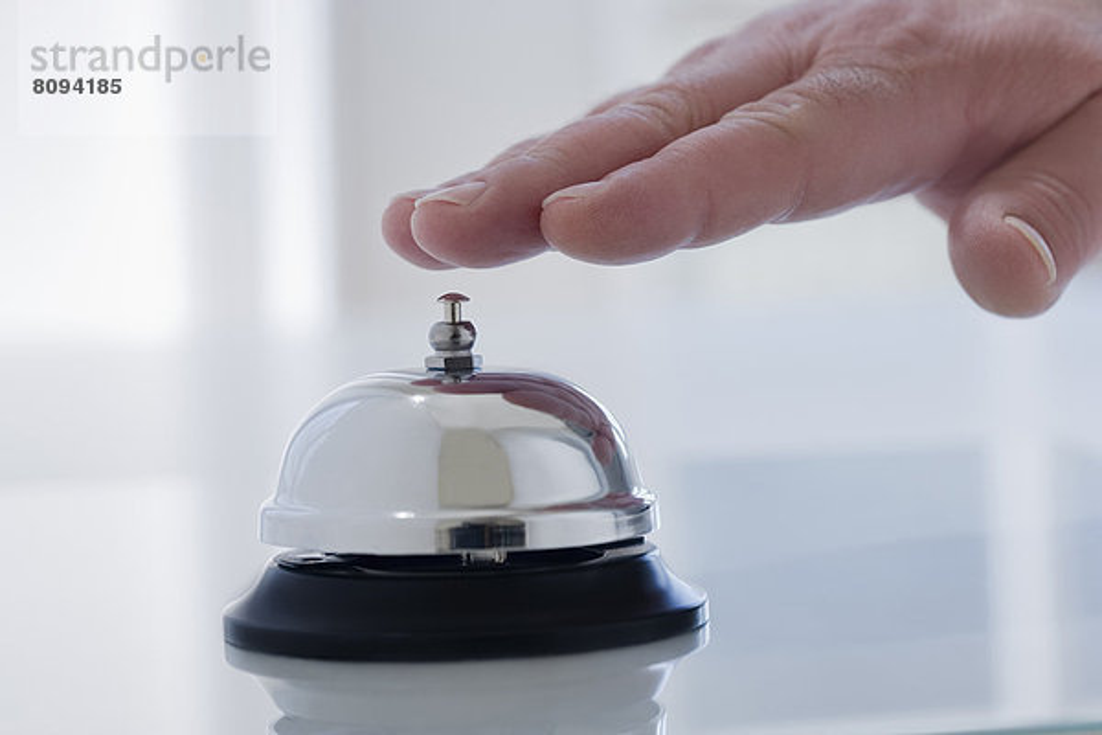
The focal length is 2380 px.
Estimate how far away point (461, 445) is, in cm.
42.5
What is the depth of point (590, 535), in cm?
42.5
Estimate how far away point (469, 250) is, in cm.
50.8
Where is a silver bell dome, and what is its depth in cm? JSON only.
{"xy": [456, 463], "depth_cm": 42.3}
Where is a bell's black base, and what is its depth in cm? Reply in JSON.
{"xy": [463, 607], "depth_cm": 40.6}
